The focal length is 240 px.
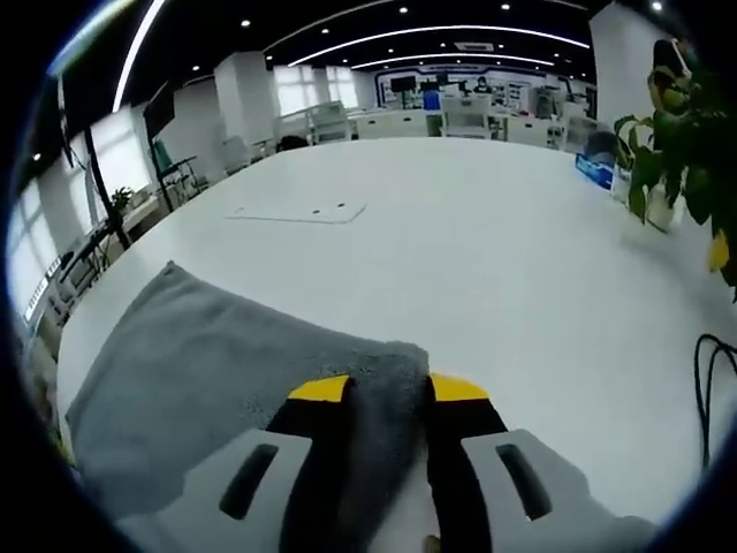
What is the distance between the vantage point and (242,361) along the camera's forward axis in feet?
0.44

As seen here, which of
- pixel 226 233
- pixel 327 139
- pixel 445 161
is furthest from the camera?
pixel 327 139

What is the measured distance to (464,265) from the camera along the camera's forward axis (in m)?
0.20

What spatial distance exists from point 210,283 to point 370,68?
7.15 metres

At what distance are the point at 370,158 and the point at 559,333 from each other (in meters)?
0.53

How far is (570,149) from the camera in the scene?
153.7 cm

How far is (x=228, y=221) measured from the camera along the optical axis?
0.37m

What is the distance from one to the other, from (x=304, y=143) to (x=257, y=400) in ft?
8.64

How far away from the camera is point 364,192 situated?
1.163 ft

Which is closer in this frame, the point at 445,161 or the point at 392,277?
the point at 392,277

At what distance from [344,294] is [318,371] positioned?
0.244 ft

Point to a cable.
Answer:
(705, 392)

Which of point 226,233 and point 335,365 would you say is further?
point 226,233

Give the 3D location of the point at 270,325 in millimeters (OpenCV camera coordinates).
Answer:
(-79, 40, 159)

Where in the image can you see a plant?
(679, 150)

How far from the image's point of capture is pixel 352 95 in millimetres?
5145

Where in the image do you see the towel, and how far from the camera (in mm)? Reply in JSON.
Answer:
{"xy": [196, 369], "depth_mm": 129}

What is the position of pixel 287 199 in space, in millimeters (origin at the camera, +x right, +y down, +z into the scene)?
(-161, -120, 391)

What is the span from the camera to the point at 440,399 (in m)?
0.09

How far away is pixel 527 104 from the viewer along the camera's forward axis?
2.12m
